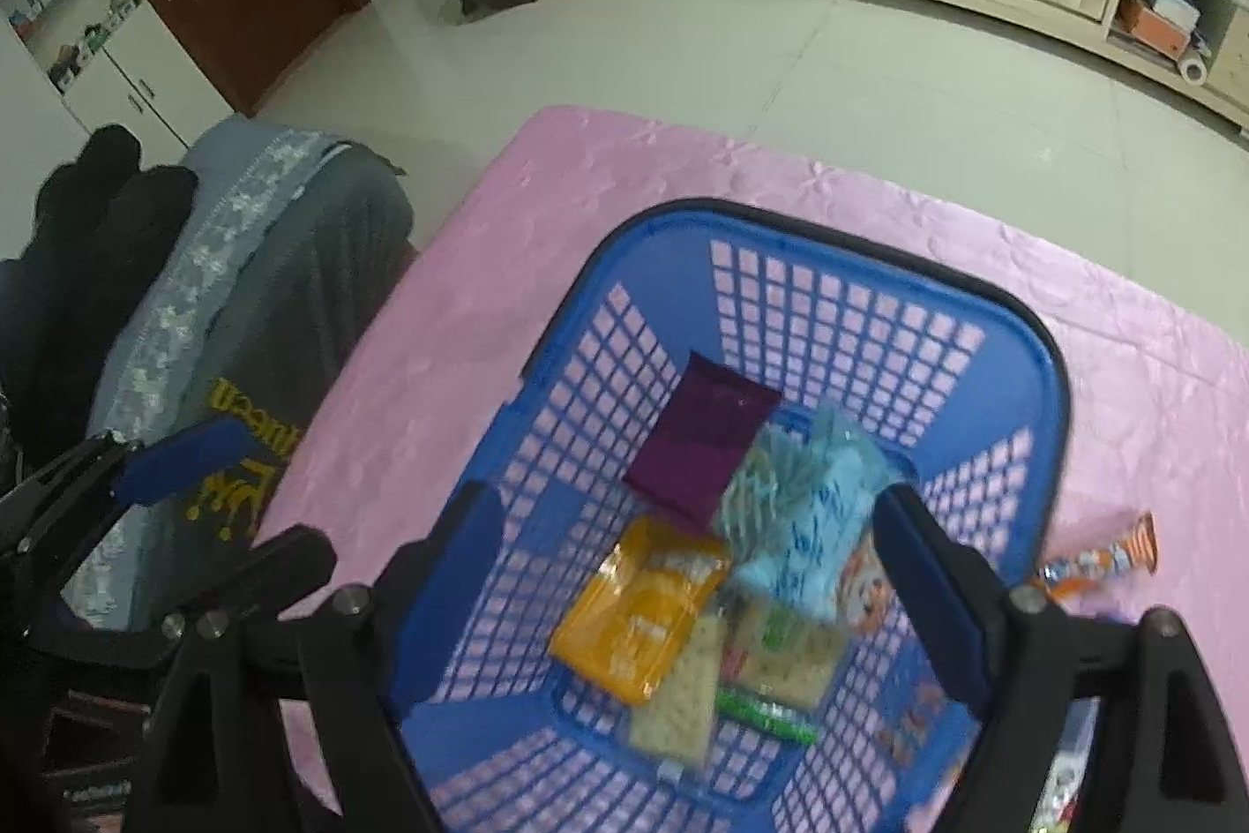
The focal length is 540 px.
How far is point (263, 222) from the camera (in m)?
0.482
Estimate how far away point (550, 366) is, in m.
0.189
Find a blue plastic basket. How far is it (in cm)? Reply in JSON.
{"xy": [1051, 396], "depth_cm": 14.5}
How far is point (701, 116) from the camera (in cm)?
101.2
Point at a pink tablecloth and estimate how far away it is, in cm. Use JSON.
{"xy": [597, 176], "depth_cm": 39.1}
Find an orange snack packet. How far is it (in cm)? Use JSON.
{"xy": [1104, 559], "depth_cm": 19.8}
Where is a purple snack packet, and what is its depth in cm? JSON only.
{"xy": [699, 445], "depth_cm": 24.1}
